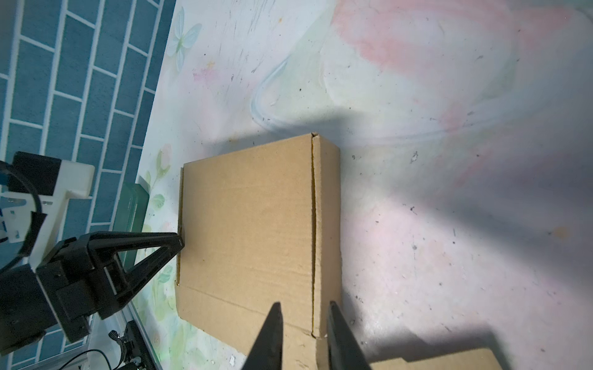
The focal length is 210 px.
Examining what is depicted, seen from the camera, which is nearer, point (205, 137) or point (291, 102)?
point (291, 102)

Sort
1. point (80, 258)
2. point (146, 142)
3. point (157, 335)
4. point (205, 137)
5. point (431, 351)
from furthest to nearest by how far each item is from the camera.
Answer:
point (146, 142) → point (157, 335) → point (205, 137) → point (80, 258) → point (431, 351)

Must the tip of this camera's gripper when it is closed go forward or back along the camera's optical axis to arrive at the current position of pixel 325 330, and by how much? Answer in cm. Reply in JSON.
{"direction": "forward", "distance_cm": 5.7}

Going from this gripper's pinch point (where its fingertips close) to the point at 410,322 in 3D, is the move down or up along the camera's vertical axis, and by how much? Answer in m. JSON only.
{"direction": "down", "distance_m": 0.037}

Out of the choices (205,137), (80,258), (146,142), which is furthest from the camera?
(146,142)

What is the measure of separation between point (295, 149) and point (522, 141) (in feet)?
0.473

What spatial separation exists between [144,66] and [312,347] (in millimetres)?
588

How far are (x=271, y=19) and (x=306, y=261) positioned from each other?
269 millimetres

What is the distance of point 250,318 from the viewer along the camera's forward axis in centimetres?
18.6

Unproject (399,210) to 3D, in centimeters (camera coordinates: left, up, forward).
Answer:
(-7.6, -1.2, 16.2)

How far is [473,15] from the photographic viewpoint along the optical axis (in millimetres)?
144

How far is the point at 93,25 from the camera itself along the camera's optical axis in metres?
0.379

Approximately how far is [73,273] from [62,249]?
26 millimetres

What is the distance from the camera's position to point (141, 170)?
451mm

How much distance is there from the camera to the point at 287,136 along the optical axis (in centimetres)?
22.8

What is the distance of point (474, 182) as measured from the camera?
0.138 m

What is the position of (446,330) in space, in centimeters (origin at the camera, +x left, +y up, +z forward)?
(-9.8, -8.6, 14.1)

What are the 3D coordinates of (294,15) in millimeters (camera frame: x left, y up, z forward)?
(8, 188, 235)

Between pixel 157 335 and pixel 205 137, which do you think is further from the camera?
pixel 157 335

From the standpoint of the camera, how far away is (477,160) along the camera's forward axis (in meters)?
0.138

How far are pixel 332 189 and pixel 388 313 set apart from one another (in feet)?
0.327

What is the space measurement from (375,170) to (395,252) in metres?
0.062

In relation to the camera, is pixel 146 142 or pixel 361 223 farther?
pixel 146 142

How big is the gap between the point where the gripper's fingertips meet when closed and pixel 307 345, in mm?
79

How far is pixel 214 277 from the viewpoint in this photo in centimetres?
21.9

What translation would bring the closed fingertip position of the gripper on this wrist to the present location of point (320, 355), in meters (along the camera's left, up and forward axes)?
(-0.014, -0.058, 0.055)

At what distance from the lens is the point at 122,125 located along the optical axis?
0.462m
